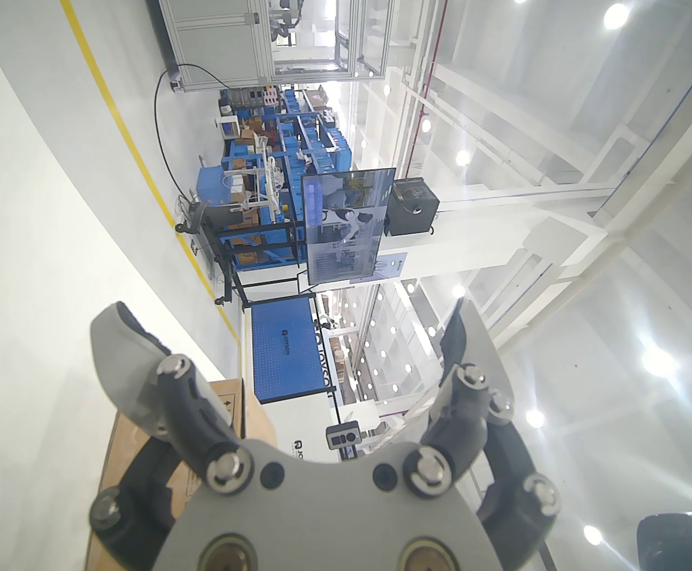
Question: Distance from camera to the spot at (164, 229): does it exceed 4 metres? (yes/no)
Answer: No.

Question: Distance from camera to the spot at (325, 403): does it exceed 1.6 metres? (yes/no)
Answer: Yes.

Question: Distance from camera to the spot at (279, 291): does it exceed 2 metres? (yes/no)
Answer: Yes.

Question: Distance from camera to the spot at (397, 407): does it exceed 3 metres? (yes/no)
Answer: Yes.

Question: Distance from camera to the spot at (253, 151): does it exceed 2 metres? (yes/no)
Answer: Yes.

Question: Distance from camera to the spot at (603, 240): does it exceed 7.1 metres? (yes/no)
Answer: No.

